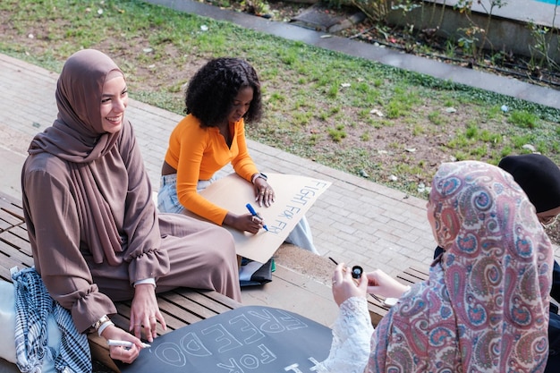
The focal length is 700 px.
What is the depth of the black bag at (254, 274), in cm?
414.1
